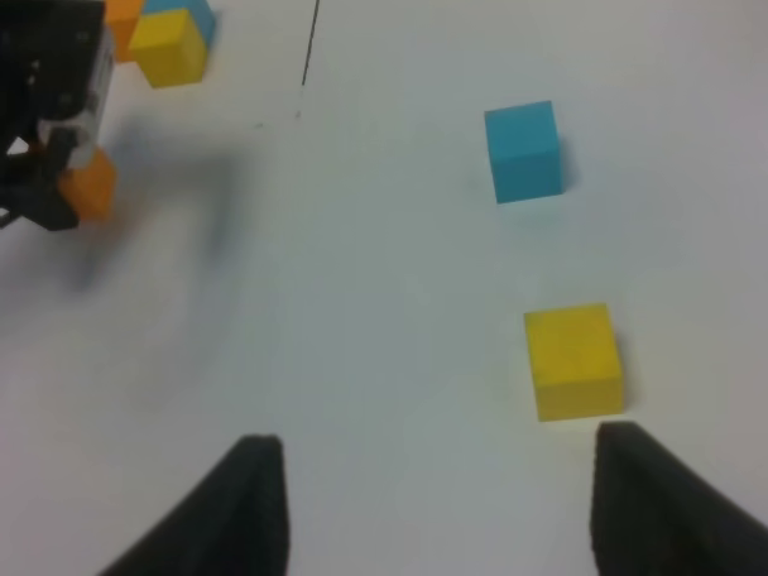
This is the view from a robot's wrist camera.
> In a mirrored copy of this image, which would be further left, the blue cube @ 521,133 or the orange block @ 85,187?
the blue cube
> Seen from the wrist camera, if a straight sideways move brings the gripper against the yellow block @ 571,341, which side of the yellow block @ 571,341, right or left, stays untouched?
right
> If the camera were centred on the orange block @ 85,187 and should pan to centre the yellow block @ 571,341, which pan direction would be an error, left or right?
left
